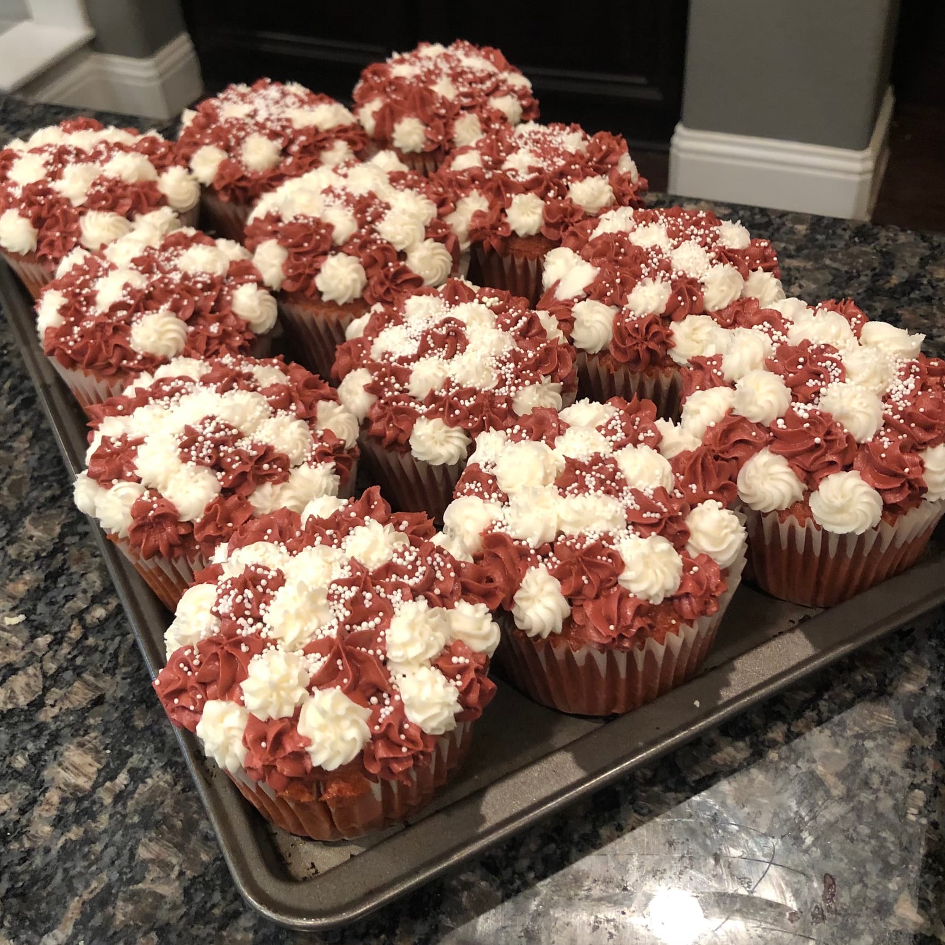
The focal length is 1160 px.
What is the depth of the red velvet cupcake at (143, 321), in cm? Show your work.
Edges: (39, 338), (253, 264)
Physical size ≈ 8.3 cm
Size in pixels = √((253 − 39)² + (338 − 264)²) = 226 px
Depth = focal length × physical size ÷ size in pixels = 1160 × 8.3 ÷ 226 = 42.6 cm
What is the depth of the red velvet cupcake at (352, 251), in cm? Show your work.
Edges: (264, 282), (436, 196)
Physical size ≈ 7.4 cm
Size in pixels = √((436 − 264)² + (282 − 196)²) = 192 px
Depth = focal length × physical size ÷ size in pixels = 1160 × 7.4 ÷ 192 = 44.7 cm
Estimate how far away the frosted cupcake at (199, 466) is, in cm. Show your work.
Edges: (107, 537), (332, 389)
Physical size ≈ 8.3 cm
Size in pixels = √((332 − 107)² + (537 − 389)²) = 269 px
Depth = focal length × physical size ÷ size in pixels = 1160 × 8.3 ÷ 269 = 35.8 cm
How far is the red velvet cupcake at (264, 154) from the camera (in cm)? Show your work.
Edges: (201, 218), (353, 114)
Physical size ≈ 8.3 cm
Size in pixels = √((353 − 201)² + (218 − 114)²) = 184 px
Depth = focal length × physical size ÷ size in pixels = 1160 × 8.3 ÷ 184 = 52.3 cm
